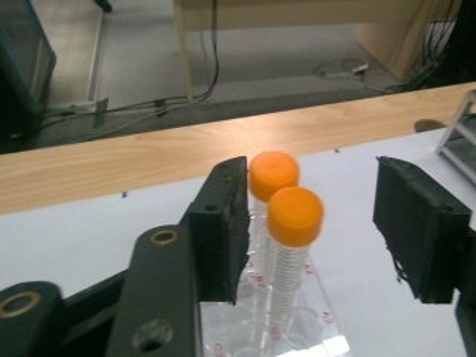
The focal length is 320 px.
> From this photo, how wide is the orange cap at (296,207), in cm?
1.7 centimeters.
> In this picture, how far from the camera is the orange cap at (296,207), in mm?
106 millimeters.
